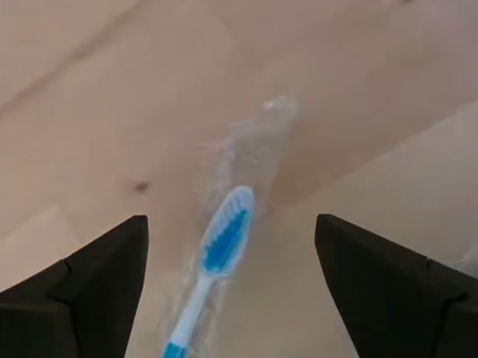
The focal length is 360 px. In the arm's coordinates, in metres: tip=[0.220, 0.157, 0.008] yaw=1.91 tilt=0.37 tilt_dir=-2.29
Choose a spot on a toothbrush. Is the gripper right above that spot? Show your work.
Toothbrush: pixel (224, 241)
Going straight down, the gripper lands at: (235, 214)
Offset right in the image: about -0.005 m
Offset up in the image: about -0.010 m
Image right, in the arm's axes = (cos(yaw), sin(yaw)) = (cos(1.91), sin(1.91)) = (-0.333, 0.943)
Image up, in the arm's axes = (-sin(yaw), cos(yaw)) = (-0.943, -0.333)
Move = offset right * image right + offset up * image up = -0.005 * (-0.333, 0.943) + (-0.010) * (-0.943, -0.333) = (0.011, -0.001) m
Target = tip + move = (0.220, 0.157) + (0.011, -0.001) = (0.231, 0.156) m
Length of the move = sqrt(0.011^2 + (-0.001)^2) = 0.011 m
Lined up (within 0.02 m)? 0.011 < 0.02, so yes
